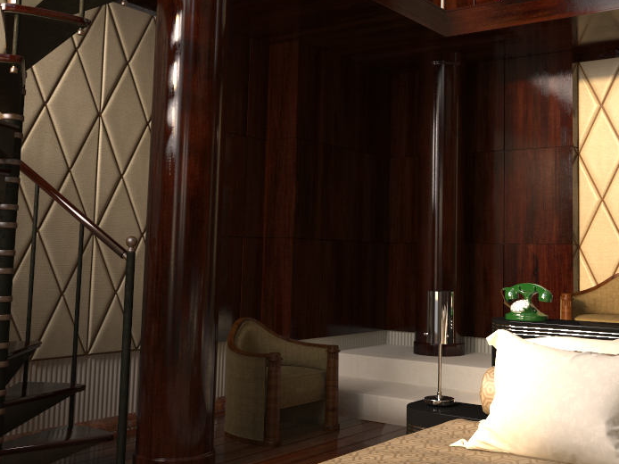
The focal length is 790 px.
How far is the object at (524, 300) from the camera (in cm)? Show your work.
Edge pixels: (503, 299), (552, 299)
Actual span ≈ 17.9 cm
Span in pixels = 552 − 503 = 49 px
Distance = focal length × actual span ÷ span in pixels = 790 × 17.9 ÷ 49 = 288.6 cm
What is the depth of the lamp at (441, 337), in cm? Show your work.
Edge pixels: (439, 290), (438, 407)
Actual span ≈ 40.9 cm
Span in pixels = √((439 − 438)² + (407 − 290)²) = 117 px
Distance = focal length × actual span ÷ span in pixels = 790 × 40.9 ÷ 117 = 276.2 cm
